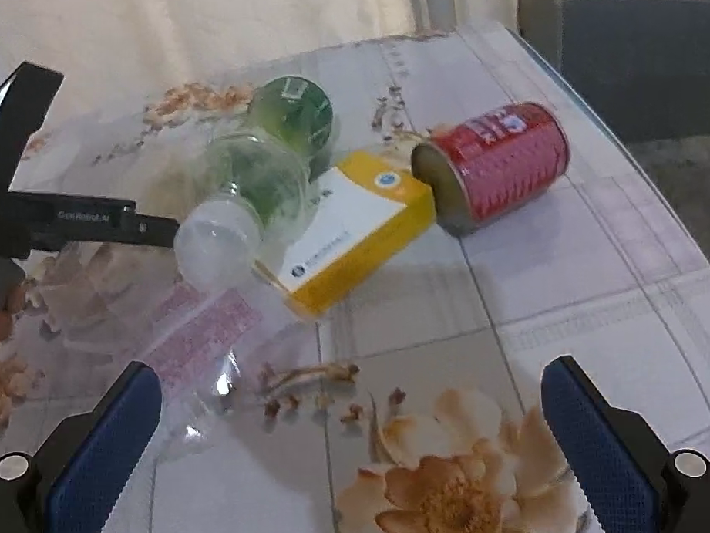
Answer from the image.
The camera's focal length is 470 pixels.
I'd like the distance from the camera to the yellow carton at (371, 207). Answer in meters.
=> 0.293
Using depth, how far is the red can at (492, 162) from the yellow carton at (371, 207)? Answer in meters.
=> 0.079
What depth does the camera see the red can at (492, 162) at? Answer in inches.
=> 10.6
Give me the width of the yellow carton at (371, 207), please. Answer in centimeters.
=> 5.8
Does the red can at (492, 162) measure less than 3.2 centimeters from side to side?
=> No
